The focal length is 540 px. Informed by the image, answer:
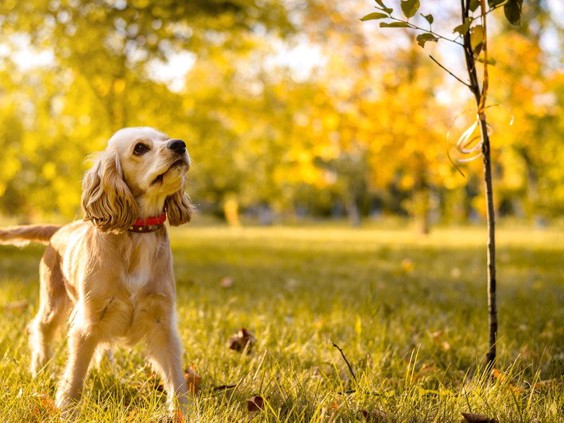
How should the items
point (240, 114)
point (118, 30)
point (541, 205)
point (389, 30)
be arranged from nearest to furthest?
point (118, 30) → point (240, 114) → point (389, 30) → point (541, 205)

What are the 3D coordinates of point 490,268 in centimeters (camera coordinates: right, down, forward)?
(94, 26, 248)

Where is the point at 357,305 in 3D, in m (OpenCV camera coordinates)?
(0.58, 0.72, 4.19)

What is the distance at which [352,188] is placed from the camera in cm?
3799

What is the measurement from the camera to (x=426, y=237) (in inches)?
633

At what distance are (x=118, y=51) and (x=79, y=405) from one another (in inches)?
326

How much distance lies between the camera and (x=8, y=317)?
11.7 ft

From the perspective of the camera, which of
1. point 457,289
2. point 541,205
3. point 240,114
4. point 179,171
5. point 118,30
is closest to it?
point 179,171

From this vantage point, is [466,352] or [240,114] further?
[240,114]

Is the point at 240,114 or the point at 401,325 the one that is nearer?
the point at 401,325

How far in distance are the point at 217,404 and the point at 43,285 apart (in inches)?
51.3

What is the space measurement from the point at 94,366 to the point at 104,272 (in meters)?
0.66

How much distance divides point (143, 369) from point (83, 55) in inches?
288

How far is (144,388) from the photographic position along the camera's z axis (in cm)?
241

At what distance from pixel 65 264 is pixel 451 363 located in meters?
2.00

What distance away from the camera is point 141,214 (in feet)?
8.21

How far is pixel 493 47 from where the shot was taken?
47.6 ft

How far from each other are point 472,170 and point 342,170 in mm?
20018

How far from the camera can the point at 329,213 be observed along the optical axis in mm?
51551

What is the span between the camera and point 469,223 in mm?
39184

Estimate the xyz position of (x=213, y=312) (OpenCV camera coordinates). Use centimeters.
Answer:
(-49, 72, 387)

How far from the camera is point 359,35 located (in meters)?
15.0

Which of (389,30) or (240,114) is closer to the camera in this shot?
(240,114)
